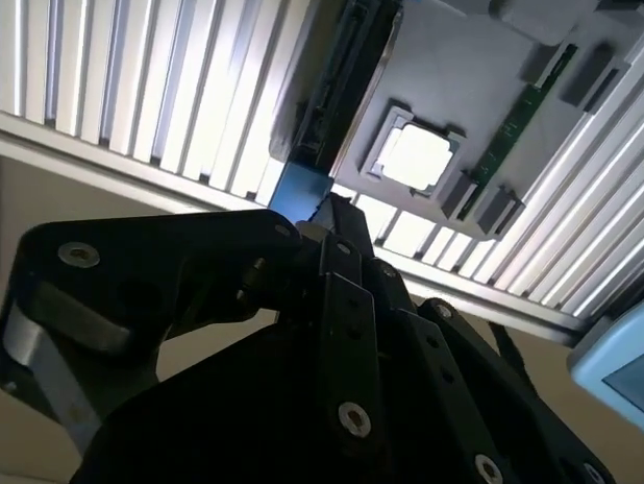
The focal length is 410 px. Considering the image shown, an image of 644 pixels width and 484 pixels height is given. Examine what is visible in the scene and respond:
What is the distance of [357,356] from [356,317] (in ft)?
0.04

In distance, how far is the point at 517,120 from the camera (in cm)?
29.2

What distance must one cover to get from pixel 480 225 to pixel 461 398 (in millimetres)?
279

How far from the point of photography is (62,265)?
2.78 inches

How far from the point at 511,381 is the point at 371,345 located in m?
0.04

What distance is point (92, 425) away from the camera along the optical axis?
62 mm

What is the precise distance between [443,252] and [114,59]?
12.04 inches

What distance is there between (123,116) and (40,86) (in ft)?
0.20

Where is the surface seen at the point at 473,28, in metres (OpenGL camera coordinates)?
(0.099, 0.139, -0.266)

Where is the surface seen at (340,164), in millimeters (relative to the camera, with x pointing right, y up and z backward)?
(7, 32, -168)

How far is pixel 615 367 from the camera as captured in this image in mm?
389

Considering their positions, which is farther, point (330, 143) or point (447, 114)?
point (447, 114)

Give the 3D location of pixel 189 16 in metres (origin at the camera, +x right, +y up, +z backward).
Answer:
(-0.089, 0.152, -0.274)

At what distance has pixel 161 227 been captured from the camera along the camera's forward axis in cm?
9.2

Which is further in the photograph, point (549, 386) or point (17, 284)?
point (549, 386)

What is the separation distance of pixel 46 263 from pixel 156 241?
0.02 metres

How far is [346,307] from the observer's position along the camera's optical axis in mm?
92

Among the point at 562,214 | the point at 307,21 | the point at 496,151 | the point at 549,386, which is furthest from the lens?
the point at 549,386

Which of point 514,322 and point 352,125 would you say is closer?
point 352,125

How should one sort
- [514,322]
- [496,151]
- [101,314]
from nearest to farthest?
[101,314]
[496,151]
[514,322]

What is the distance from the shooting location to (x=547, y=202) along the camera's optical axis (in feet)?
1.11

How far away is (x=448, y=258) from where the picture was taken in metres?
0.38

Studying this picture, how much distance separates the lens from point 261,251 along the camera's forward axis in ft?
0.34
